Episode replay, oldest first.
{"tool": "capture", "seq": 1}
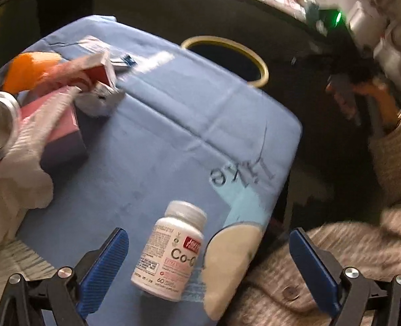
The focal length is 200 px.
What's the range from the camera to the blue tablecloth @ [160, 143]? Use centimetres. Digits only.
24.3
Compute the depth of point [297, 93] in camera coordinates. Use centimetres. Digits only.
82.6
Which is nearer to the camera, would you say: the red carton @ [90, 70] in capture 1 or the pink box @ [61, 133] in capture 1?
pink box
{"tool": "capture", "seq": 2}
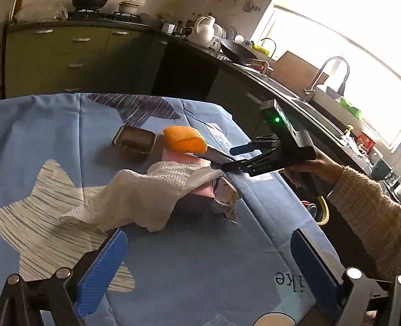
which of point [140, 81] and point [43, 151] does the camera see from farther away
point [140, 81]
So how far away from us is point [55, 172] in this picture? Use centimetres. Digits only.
25.2
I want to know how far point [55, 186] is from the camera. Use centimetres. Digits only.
23.7
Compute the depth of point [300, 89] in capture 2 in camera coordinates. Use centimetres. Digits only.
125.3
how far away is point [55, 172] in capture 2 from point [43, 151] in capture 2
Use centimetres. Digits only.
5.9
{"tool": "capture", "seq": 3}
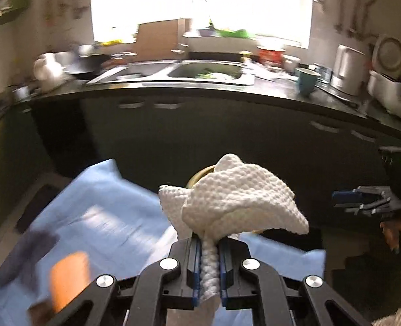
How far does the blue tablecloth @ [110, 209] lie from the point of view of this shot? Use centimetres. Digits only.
39.3
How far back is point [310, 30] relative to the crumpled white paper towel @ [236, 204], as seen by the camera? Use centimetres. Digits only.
77.5
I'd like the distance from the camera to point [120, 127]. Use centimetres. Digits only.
93.1
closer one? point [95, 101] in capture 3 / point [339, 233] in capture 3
point [95, 101] in capture 3
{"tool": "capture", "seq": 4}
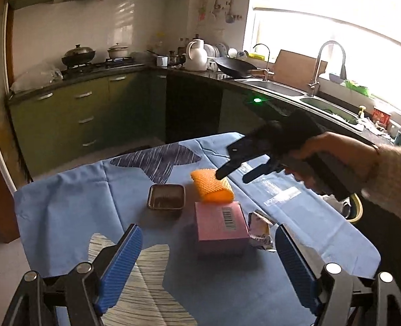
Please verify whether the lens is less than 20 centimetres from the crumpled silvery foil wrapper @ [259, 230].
no
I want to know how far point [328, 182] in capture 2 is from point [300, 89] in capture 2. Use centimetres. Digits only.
116.6
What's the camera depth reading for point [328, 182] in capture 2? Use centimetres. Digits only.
33.9
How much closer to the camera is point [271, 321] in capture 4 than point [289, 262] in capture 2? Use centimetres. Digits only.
8.2
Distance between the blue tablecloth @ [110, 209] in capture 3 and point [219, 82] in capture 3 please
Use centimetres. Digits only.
60.1
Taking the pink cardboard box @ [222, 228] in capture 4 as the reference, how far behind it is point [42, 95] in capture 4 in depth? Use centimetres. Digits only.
85.1
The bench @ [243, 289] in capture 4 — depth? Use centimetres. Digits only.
25.6
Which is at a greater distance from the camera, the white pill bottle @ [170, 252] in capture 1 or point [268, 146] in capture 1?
point [268, 146] in capture 1
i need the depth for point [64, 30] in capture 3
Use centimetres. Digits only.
114.9
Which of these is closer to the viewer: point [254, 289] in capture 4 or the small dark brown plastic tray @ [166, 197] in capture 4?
point [254, 289] in capture 4
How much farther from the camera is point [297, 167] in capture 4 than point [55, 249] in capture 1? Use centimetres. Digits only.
10.3
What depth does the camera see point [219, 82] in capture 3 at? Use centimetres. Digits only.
74.7
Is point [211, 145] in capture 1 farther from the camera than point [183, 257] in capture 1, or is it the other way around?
point [211, 145] in capture 1
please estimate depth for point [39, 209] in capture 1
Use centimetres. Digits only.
16.8
